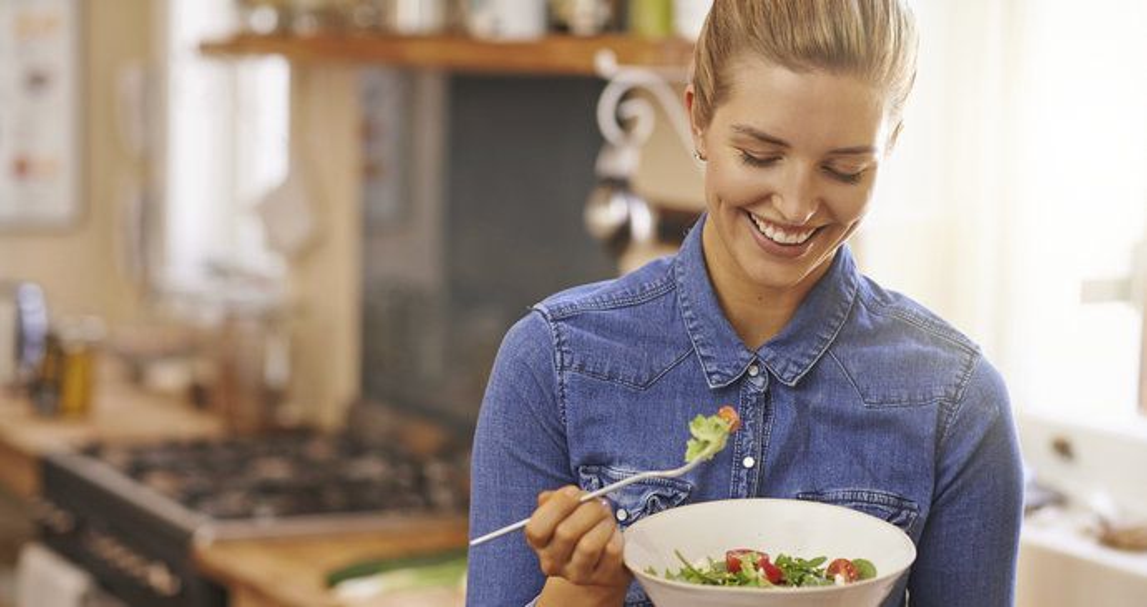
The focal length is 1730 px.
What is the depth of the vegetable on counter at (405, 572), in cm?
278.3
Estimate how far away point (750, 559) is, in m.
1.20
